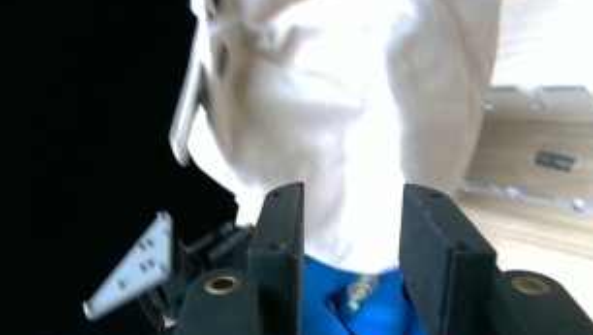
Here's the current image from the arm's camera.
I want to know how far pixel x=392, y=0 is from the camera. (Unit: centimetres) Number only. 17.4
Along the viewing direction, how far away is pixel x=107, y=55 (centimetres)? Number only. 112.6
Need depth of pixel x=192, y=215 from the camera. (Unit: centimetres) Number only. 131.0
